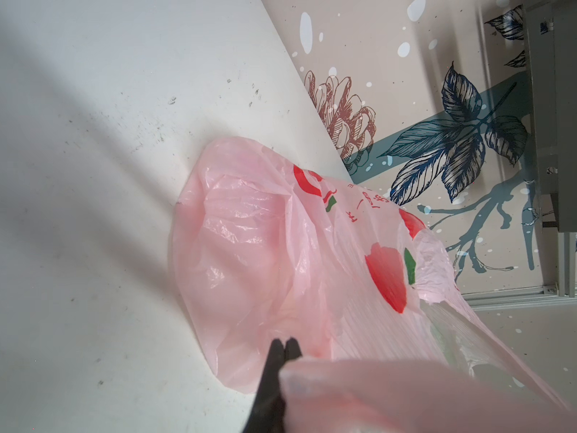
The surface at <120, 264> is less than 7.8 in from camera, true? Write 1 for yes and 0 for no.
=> 1
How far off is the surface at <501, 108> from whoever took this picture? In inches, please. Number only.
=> 20.4
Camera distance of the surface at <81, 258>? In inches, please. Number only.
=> 5.5
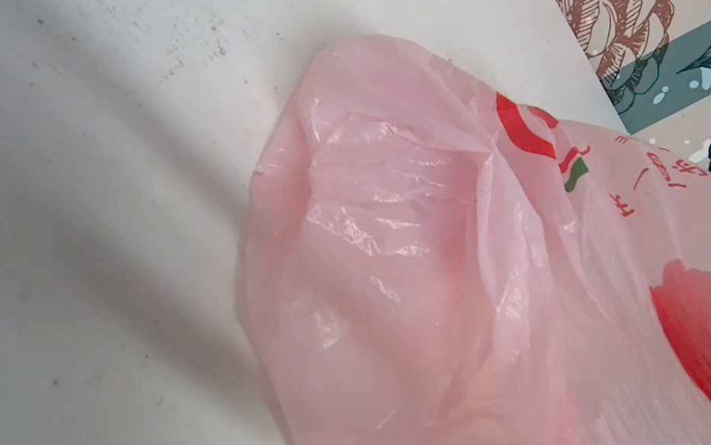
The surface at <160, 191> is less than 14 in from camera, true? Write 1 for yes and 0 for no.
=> 1
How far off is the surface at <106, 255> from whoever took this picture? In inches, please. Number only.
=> 6.9
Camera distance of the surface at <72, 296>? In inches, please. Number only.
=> 6.6
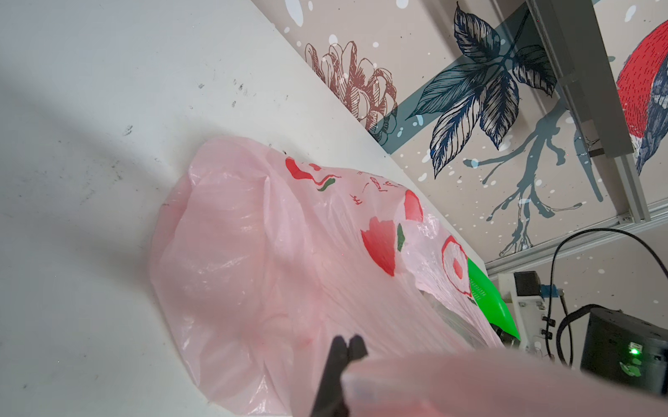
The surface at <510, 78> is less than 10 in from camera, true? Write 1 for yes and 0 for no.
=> 0
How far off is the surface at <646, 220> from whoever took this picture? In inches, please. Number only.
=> 27.8
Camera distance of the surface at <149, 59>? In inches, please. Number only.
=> 11.2
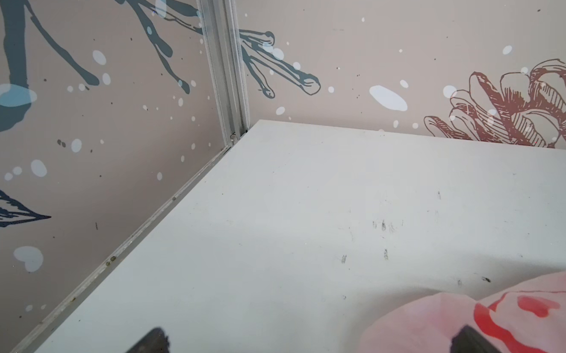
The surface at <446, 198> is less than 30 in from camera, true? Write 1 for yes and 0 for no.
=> 1
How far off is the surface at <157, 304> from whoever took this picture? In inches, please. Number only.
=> 9.7
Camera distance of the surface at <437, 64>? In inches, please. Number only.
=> 16.1
